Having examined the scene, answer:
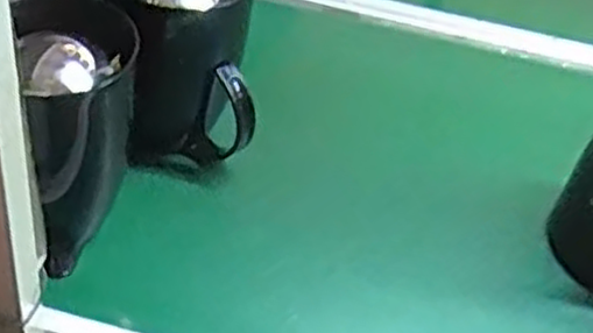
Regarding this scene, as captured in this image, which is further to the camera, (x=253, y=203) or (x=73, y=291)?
(x=253, y=203)

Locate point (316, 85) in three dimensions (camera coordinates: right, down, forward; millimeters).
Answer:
(20, -83, 885)

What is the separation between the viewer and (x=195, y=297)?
0.721 meters

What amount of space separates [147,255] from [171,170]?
95mm

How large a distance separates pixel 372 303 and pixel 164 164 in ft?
0.771

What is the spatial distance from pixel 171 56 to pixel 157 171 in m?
0.120

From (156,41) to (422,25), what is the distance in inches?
17.61

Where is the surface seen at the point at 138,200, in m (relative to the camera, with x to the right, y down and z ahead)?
(-0.142, 0.031, 0.769)

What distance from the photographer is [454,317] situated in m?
0.725

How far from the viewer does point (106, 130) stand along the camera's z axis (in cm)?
65.9

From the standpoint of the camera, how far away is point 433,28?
1053mm

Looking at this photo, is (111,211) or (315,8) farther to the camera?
(315,8)

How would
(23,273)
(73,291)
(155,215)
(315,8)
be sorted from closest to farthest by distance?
(23,273)
(73,291)
(155,215)
(315,8)

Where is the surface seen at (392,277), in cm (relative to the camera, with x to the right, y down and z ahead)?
(8.1, 9.5, 75.0)

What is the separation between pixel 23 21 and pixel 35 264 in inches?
8.10

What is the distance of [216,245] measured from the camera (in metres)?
0.752

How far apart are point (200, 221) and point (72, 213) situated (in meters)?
0.117

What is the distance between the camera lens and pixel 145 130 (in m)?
0.782

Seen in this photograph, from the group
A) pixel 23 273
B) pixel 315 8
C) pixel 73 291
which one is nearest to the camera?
pixel 23 273

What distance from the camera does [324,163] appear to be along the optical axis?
814 mm

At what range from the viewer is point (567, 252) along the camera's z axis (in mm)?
771

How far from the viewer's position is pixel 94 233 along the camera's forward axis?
0.730m

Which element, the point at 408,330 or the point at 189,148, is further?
the point at 189,148
